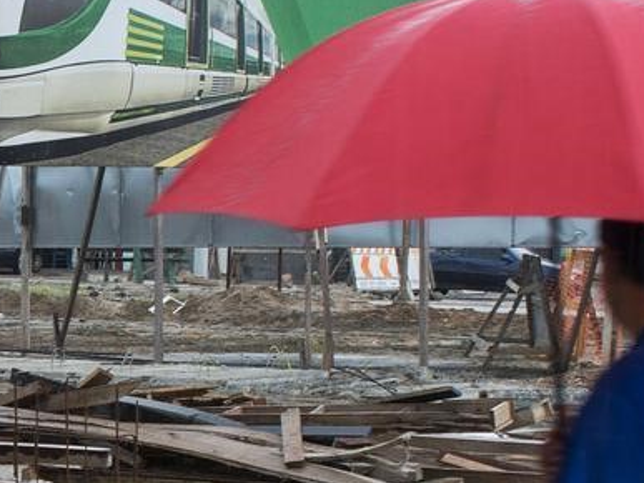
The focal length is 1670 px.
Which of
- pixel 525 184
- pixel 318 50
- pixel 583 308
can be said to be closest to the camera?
pixel 525 184

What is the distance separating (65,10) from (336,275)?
1004 inches

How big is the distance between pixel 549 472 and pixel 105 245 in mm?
16982

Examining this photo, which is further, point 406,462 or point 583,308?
point 583,308

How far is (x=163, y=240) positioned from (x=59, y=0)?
9.24 ft

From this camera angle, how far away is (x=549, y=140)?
2.77 m

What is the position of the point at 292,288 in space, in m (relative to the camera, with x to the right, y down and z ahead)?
(-0.58, 0.93, 32.70)

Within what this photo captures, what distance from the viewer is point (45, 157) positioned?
56.4 ft

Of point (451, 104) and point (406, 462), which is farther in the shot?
point (406, 462)

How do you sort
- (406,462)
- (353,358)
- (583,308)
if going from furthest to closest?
(353,358) > (583,308) > (406,462)

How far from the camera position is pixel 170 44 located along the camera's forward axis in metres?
17.2

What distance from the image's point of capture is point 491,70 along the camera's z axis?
2907 millimetres

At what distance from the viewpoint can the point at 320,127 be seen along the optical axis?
3.01 meters

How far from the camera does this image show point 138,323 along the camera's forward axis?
90.7 ft

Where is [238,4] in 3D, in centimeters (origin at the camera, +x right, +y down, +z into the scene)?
(-86, -245, 1717)

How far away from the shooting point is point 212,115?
17372 millimetres

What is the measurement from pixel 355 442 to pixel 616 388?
7732 mm

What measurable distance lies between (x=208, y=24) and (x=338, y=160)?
14.6 metres

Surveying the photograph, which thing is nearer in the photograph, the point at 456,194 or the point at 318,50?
the point at 456,194

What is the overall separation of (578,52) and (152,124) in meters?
14.4

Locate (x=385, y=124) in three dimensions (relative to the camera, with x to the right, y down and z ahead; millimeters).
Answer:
(111, -205, 2909)

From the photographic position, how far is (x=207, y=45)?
17.3m

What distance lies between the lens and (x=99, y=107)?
17.0m
